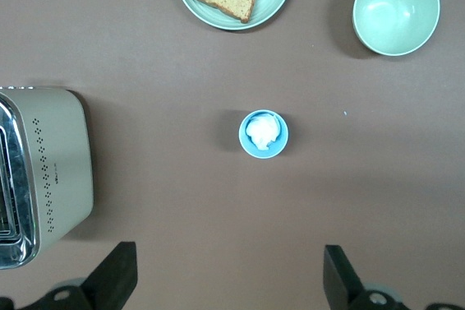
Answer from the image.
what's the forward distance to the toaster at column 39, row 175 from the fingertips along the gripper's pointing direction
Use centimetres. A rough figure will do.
27
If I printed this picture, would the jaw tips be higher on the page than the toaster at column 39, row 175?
no
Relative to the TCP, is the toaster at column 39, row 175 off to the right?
no
